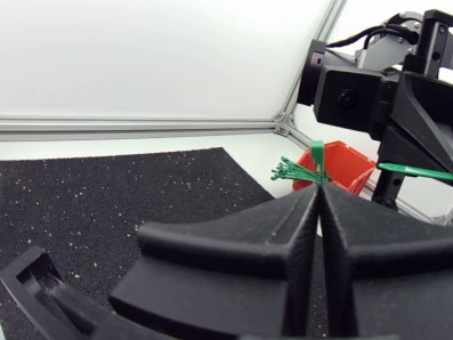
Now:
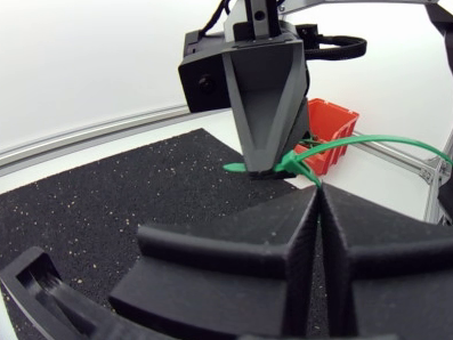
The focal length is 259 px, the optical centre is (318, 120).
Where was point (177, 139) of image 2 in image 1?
[196, 153]
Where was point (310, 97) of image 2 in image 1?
[332, 139]
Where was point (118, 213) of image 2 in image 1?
[127, 217]
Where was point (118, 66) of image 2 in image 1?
[151, 67]
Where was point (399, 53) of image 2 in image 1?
hidden
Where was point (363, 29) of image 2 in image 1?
hidden
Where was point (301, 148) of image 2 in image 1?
hidden
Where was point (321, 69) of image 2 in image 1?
hidden
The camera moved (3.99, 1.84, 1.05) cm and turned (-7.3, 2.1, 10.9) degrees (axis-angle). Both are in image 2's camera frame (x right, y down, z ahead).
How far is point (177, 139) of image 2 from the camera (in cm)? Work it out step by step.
Same point in image 1: (196, 153)
Lens distortion: too large to triangulate
Estimated depth ≈ 55.7 cm
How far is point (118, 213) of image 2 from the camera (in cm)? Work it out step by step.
Same point in image 1: (127, 217)
Lens distortion: too large to triangulate
Estimated depth ≈ 30.0 cm
